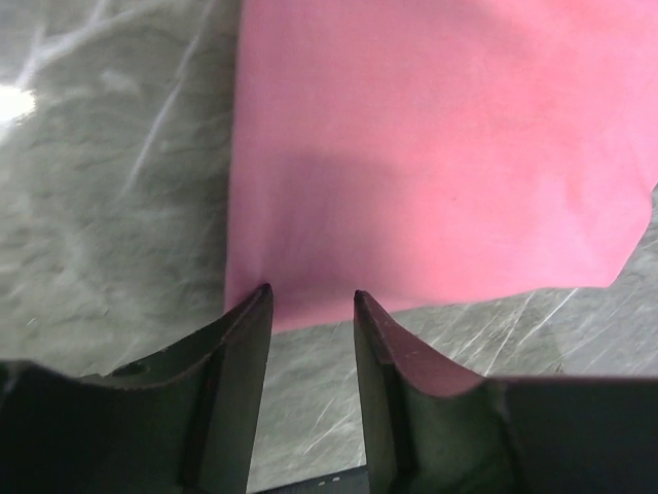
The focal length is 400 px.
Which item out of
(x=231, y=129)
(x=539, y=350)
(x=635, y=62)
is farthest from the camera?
(x=539, y=350)

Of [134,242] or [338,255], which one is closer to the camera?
[134,242]

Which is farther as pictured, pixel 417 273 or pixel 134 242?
pixel 417 273

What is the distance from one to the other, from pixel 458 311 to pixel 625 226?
0.097 m

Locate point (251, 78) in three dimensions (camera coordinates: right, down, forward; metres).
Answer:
(-0.021, -0.047, 0.111)

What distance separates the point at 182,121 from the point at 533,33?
117mm

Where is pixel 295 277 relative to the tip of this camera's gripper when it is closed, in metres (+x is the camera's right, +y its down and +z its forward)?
(-0.006, -0.007, 0.006)

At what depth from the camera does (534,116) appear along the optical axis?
0.151 m

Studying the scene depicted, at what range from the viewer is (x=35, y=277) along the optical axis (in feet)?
0.387

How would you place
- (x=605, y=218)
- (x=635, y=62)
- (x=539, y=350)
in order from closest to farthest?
(x=635, y=62), (x=605, y=218), (x=539, y=350)

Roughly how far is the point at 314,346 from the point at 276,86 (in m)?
0.115

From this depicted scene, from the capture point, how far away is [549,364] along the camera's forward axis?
30.6 centimetres

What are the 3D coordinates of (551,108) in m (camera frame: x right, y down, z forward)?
(0.085, -0.054, 0.151)

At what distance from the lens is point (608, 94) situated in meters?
0.157

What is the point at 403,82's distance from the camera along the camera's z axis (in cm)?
12.7

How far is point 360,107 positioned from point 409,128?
20 mm

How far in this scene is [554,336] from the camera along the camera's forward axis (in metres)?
0.281

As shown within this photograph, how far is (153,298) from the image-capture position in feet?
0.452

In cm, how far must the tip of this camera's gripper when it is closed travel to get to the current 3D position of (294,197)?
3.8

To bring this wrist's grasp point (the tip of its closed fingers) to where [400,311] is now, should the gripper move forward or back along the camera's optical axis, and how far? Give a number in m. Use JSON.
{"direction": "forward", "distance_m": 0.046}

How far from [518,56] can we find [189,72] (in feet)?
0.353

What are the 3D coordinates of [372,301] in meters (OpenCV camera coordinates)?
(0.015, 0.017, 0.130)

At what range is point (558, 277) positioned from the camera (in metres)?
0.219

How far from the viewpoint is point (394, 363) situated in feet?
0.263

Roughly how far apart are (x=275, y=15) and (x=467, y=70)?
0.065 metres

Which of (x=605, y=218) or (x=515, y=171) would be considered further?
(x=605, y=218)

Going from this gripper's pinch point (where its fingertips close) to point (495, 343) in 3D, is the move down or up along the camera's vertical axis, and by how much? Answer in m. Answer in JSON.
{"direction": "down", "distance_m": 0.041}
